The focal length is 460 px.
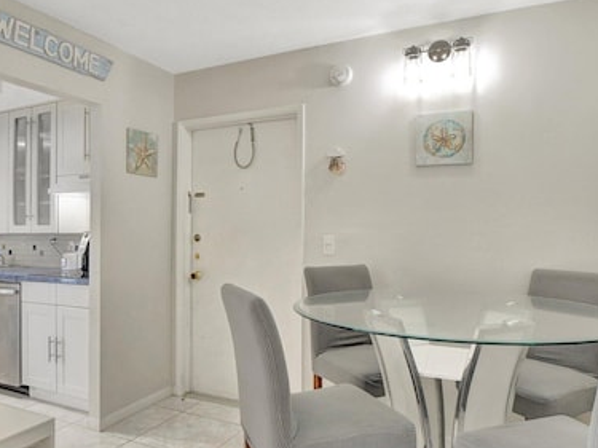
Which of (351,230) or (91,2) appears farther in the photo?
(351,230)

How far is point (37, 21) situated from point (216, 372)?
8.24ft

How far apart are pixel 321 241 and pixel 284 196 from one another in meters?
0.43

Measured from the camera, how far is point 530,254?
257cm

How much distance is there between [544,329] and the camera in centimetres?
156

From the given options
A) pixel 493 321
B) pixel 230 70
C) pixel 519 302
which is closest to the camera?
pixel 493 321

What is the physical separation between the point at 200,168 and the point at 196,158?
8cm

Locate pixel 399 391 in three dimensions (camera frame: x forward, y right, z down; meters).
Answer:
(1.77, 0.37, 0.64)

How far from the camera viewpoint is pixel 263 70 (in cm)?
317

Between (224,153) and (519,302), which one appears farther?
(224,153)

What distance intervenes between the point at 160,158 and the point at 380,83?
160 cm

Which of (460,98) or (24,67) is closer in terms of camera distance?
(24,67)

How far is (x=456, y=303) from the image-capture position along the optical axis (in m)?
2.13

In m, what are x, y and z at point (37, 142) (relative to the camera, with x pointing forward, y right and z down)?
(3.71, -2.23, -0.69)

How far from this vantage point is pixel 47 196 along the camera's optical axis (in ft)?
12.2

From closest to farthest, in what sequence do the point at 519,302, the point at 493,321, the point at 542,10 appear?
1. the point at 493,321
2. the point at 519,302
3. the point at 542,10

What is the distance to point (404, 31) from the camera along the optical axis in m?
2.83

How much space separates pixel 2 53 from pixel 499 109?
8.55ft

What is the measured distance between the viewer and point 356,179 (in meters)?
2.91

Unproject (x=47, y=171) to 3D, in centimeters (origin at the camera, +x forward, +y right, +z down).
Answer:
(369, -214, -45)

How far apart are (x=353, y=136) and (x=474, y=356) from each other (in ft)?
5.42

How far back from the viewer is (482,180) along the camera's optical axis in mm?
2665

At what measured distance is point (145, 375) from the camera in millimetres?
3090
